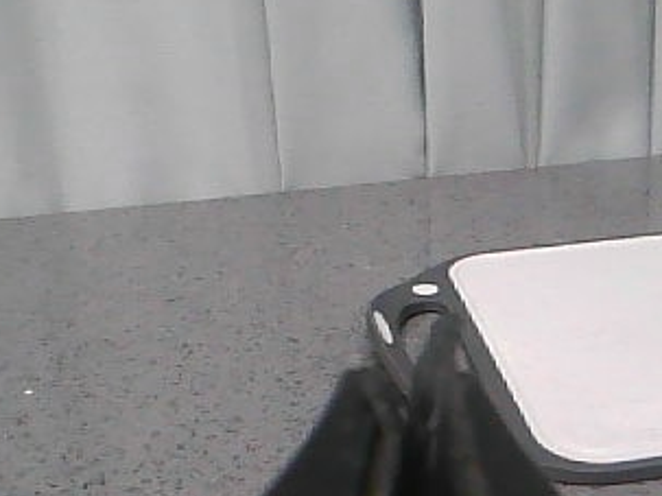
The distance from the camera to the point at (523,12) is 0.796 m.
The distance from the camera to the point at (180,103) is 0.790 m.
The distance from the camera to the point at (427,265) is 0.669 m.
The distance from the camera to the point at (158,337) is 0.602 m.
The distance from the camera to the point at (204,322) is 0.615 m.
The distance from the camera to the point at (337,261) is 0.687 m.
